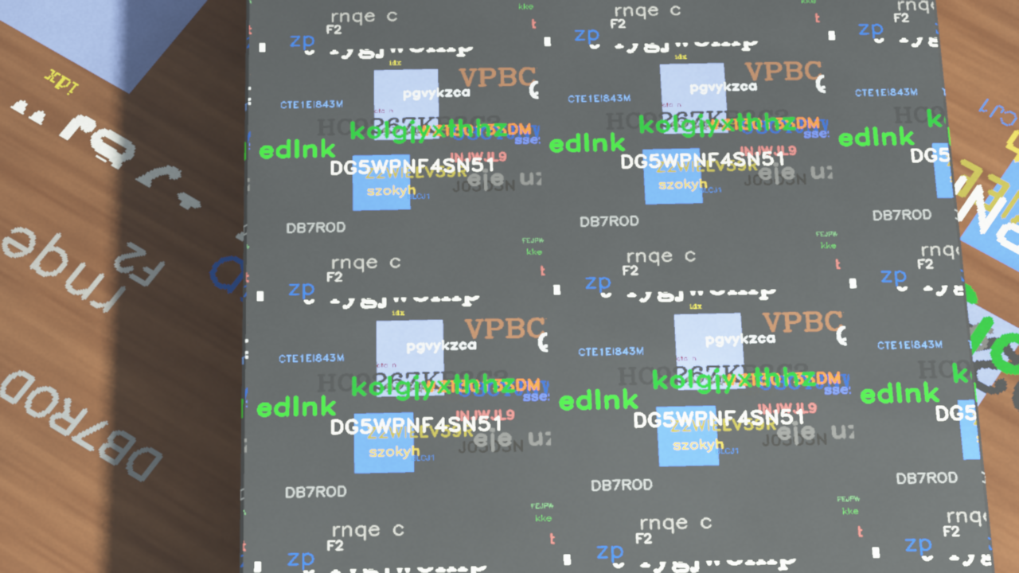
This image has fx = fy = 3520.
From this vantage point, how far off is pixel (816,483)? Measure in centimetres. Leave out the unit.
76.0
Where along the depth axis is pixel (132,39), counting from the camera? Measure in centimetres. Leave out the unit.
89.0
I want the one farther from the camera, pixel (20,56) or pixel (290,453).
pixel (20,56)
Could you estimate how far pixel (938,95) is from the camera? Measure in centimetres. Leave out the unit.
80.8
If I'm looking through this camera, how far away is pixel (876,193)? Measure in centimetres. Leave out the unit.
79.6
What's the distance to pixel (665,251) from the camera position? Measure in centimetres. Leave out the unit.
78.8
